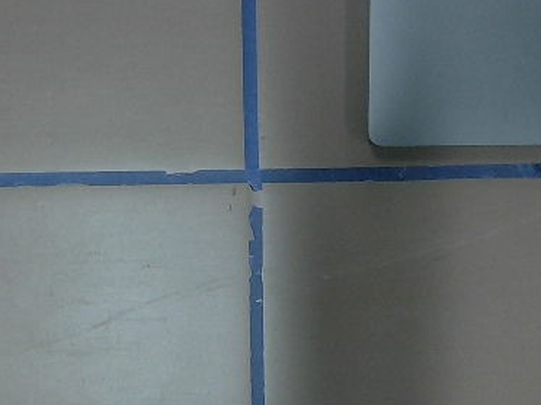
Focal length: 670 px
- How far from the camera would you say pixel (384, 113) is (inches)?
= 18.5
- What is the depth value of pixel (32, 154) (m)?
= 0.482
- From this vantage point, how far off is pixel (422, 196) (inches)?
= 19.1
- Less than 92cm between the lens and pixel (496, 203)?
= yes
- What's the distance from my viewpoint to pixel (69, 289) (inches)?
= 19.3
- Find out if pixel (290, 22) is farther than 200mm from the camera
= yes
